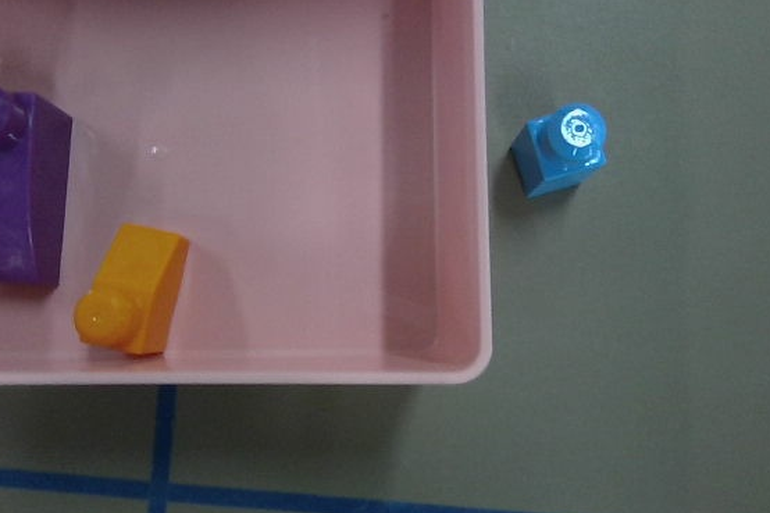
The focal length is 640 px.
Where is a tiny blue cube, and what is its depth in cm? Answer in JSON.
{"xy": [558, 149], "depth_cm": 29.8}
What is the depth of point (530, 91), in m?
0.352
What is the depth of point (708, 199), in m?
0.344
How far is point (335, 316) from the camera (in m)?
0.344
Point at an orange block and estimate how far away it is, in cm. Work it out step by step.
Pixel: (125, 314)
Edge pixels: (95, 280), (176, 299)
Size in pixels = √((176 - 95)² + (299 - 280)²) = 83 px
Physical size ≈ 4.2 cm
Depth = focal length × physical size / size in pixels = 640 × 4.2 / 83 = 32.4 cm
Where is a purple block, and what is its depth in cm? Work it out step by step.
Pixel: (20, 134)
Edge pixels: (2, 282), (16, 93)
Size in pixels = √((16 - 2)² + (282 - 93)²) = 190 px
Physical size ≈ 9.4 cm
Depth = focal length × physical size / size in pixels = 640 × 9.4 / 190 = 31.7 cm
